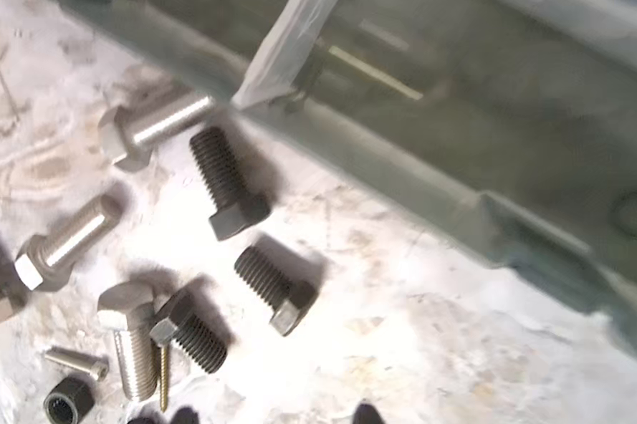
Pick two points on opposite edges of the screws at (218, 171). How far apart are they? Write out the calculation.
Physical size: about 4.1 cm
Edge pixels: (198, 132), (247, 227)
Size in pixels = sqrt((247 - 198)^2 + (227 - 132)^2) = 107 px
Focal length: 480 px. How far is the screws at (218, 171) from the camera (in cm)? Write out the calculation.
Depth = focal length * physical size / size in pixels = 480 * 4.1 / 107 = 18.4 cm
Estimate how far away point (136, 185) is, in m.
0.221
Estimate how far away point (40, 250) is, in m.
0.221
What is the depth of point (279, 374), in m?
0.216
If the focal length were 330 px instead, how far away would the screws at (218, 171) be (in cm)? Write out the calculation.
Depth = focal length * physical size / size in pixels = 330 * 4.1 / 107 = 12.6 cm
